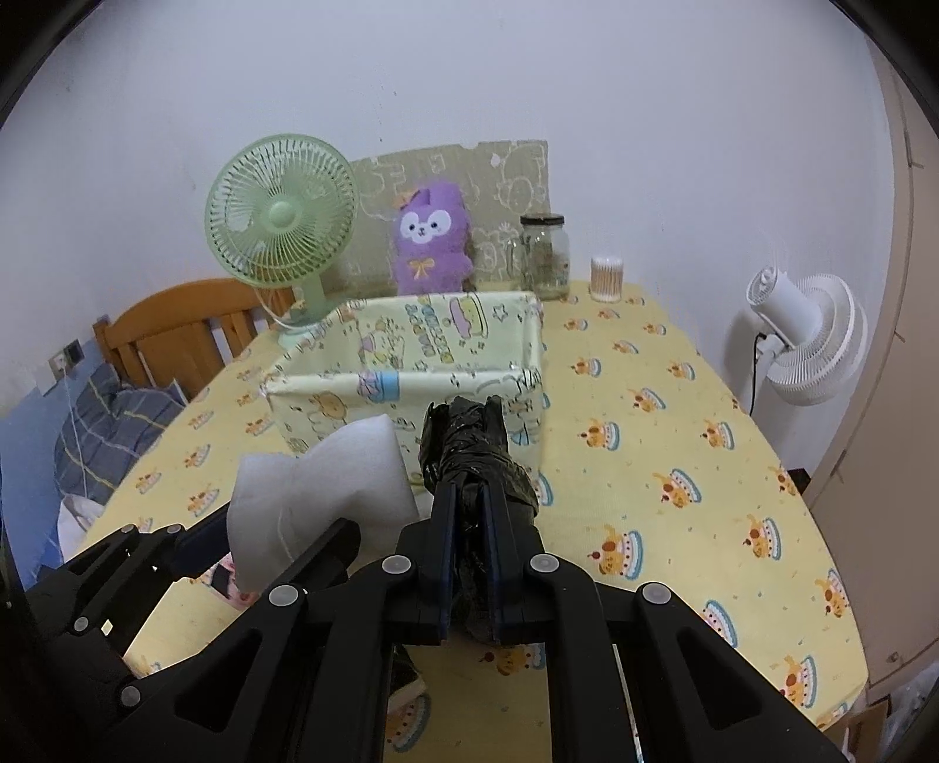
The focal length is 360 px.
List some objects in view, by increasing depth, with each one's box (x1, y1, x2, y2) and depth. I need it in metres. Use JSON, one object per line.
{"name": "green electric fan", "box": [205, 134, 357, 347], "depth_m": 0.364}
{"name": "patterned fabric storage box", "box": [262, 292, 544, 485], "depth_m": 0.370}
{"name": "cotton swab container", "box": [590, 257, 624, 303], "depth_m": 0.532}
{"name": "glass jar", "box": [511, 212, 570, 301], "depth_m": 0.537}
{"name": "purple plush toy", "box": [394, 181, 473, 295], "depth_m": 0.552}

